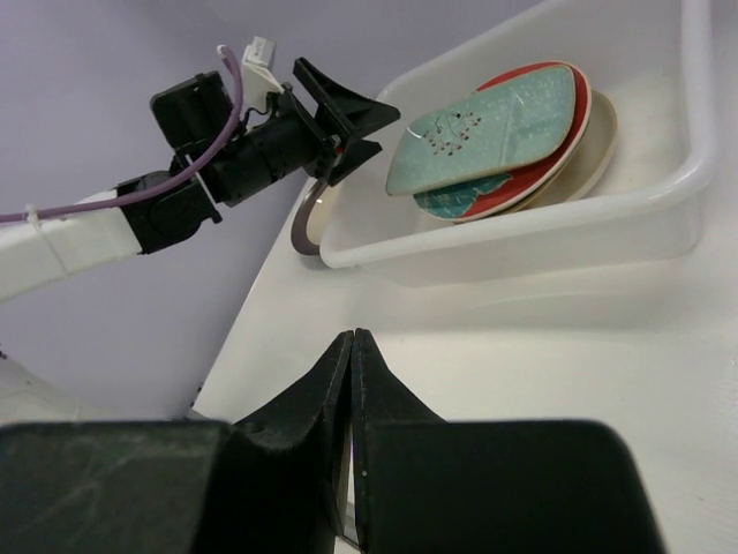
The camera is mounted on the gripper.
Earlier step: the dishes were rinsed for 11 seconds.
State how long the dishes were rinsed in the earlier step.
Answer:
11 seconds
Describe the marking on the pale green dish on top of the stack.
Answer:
A small cluster of dark red dots
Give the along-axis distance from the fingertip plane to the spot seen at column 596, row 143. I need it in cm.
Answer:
32.1 cm.
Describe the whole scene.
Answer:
A white plastic bin on a white surface holds a few stacked dishes, including a pale green one and a red one. A robot arm with a black gripper and a purple cable reaches in from the left, beside the bin. Another black gripper is in the foreground, and the background is a plain greyish-purple.
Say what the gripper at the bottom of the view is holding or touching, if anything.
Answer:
The gripper does not appear to be holding or touching anything.
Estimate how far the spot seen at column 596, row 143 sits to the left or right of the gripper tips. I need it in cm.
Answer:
23.7 cm right.
